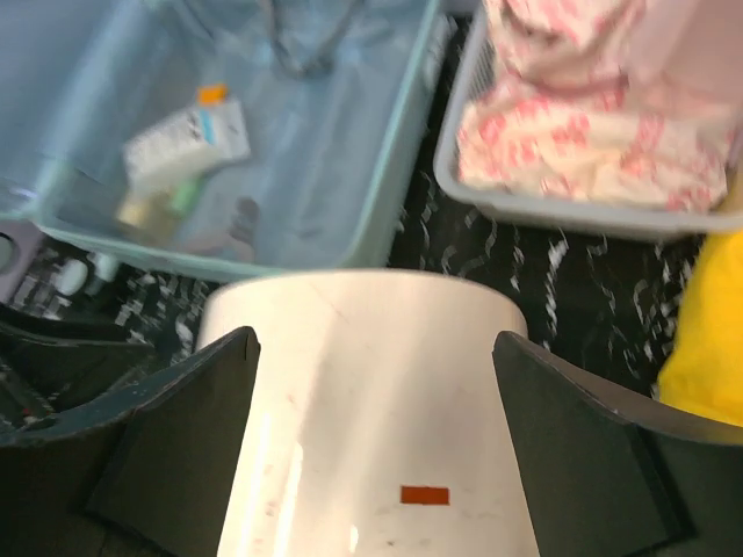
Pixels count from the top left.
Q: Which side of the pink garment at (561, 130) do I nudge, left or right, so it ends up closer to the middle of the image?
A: right
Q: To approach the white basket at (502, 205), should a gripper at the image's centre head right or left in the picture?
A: right
